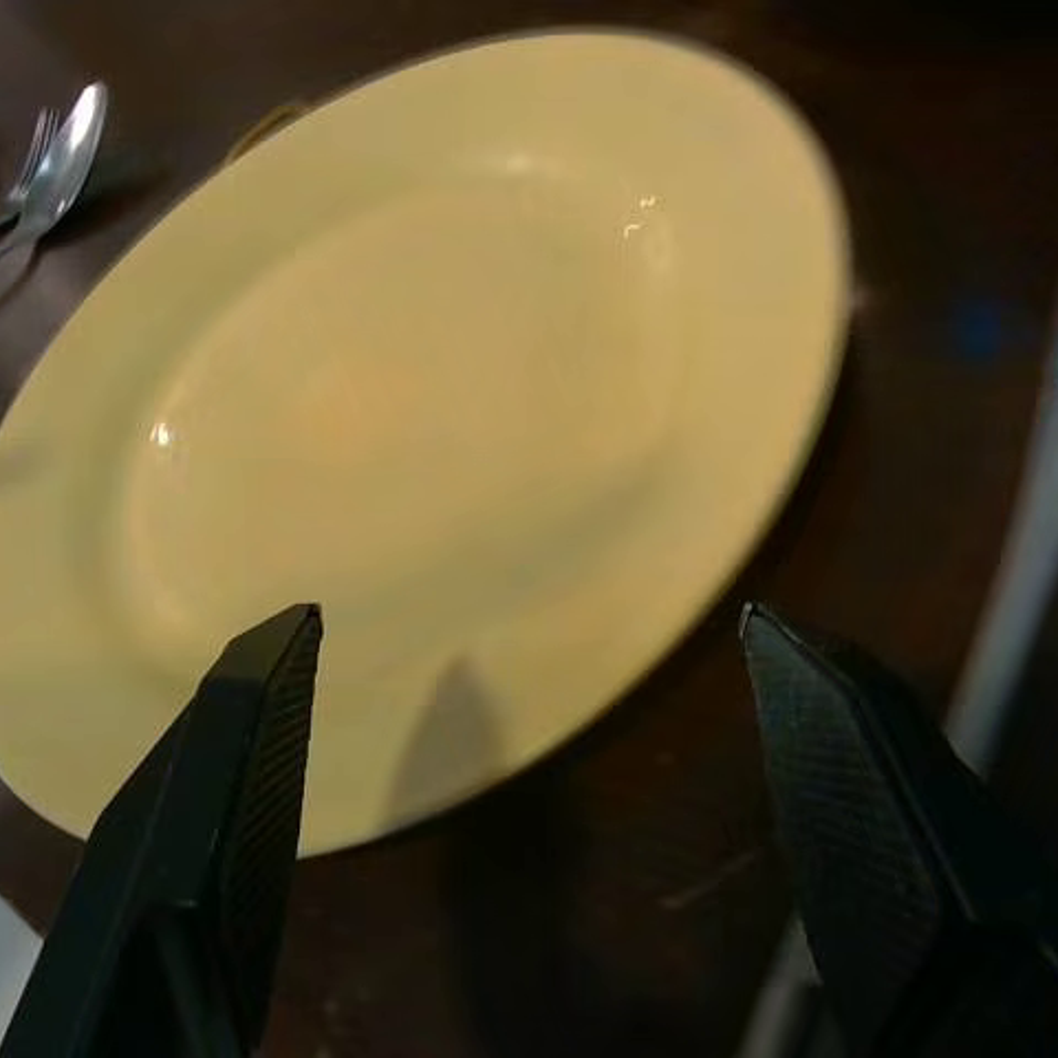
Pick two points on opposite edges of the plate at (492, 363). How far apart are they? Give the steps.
True span ≈ 19.1 cm
Opposite edges: (17, 794), (782, 102)
Span in the image = √((782 - 17)² + (794 - 102)²) = 1032 px
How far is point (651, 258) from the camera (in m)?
0.179
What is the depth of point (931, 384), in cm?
14.7
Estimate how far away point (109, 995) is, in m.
0.060
